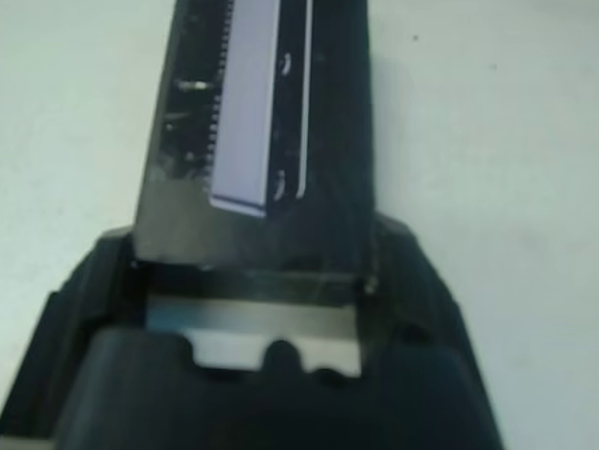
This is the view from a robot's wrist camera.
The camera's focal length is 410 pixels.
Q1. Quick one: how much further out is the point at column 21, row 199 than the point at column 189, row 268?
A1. approximately 30 mm

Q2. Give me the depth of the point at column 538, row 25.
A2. approximately 183 mm

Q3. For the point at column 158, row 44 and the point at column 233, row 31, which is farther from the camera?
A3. the point at column 158, row 44

